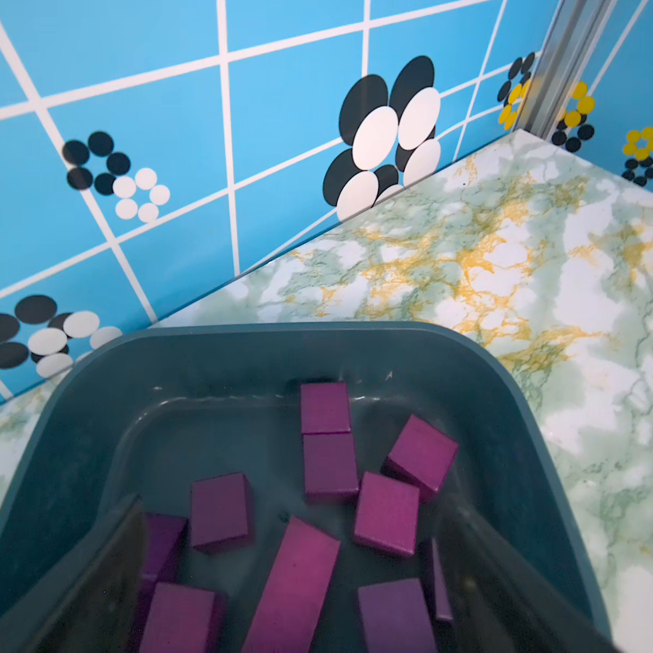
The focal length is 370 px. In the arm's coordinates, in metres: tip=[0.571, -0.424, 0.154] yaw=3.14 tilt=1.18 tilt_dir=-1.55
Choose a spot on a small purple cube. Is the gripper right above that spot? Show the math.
Small purple cube: at (420, 459)
Spot straight below the gripper: (295, 573)
Error right in the picture ≈ 0.069 m
Error up in the picture ≈ 0.046 m
Picture right, in the arm's axes = (cos(yaw), sin(yaw)) = (cos(3.14), sin(3.14)) = (-1.000, 0.002)
Picture up, in the arm's axes = (-sin(yaw), cos(yaw)) = (-0.002, -1.000)
Move = error right × picture right + error up × picture up = 0.069 × (-1.000, 0.002) + 0.046 × (-0.002, -1.000) = (-0.069, -0.046) m
Goal = tip + move = (0.571, -0.424) + (-0.069, -0.046) = (0.502, -0.470) m
Distance to move = √((-0.069)² + (-0.046)²) = 0.083 m
Lined up (within 0.02 m)? 0.083 ≥ 0.02, so no
